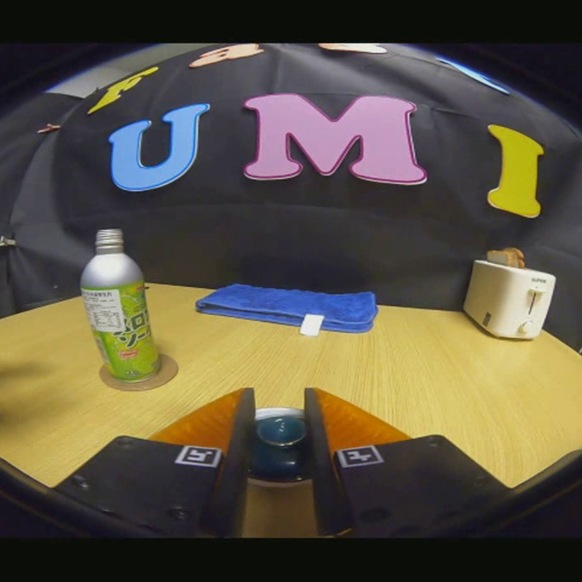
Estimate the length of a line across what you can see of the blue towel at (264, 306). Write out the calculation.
True size ~ 34.6 cm
Edge pixels: (196, 302), (376, 313)
Size in pixels = sqrt((376 - 196)**2 + (313 - 302)**2) = 180 px
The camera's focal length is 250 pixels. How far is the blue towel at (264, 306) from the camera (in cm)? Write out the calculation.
Distance = focal length * true size / size in pixels = 250 * 34.6 / 180 = 48.1 cm
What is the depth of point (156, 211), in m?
0.522
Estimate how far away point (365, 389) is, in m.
0.236
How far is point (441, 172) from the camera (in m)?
0.323
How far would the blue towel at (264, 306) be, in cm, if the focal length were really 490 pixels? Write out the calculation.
Distance = focal length * true size / size in pixels = 490 * 34.6 / 180 = 94.2 cm
